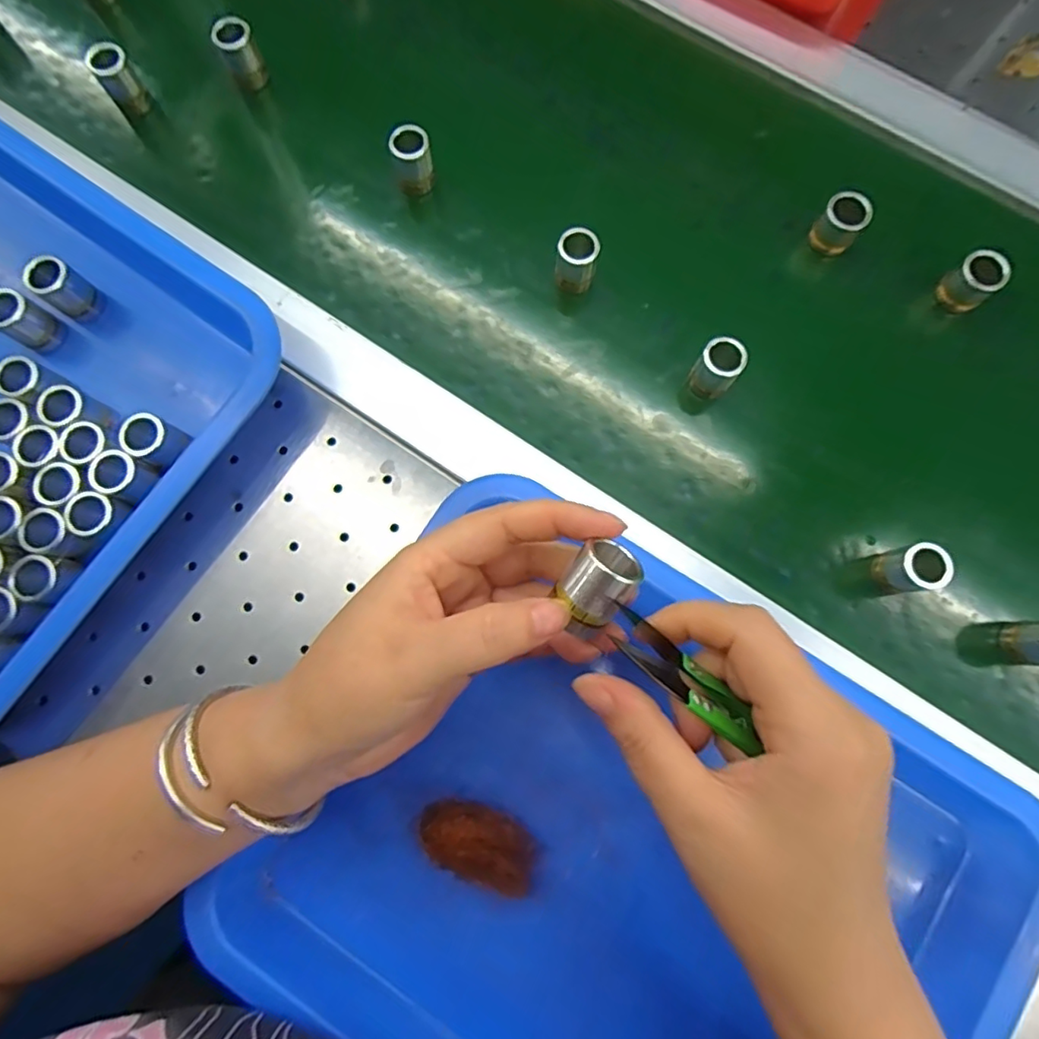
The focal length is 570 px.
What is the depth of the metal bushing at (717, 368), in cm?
32.1
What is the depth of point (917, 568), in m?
0.28
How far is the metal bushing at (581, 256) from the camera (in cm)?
33.3
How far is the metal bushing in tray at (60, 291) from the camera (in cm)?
32.4
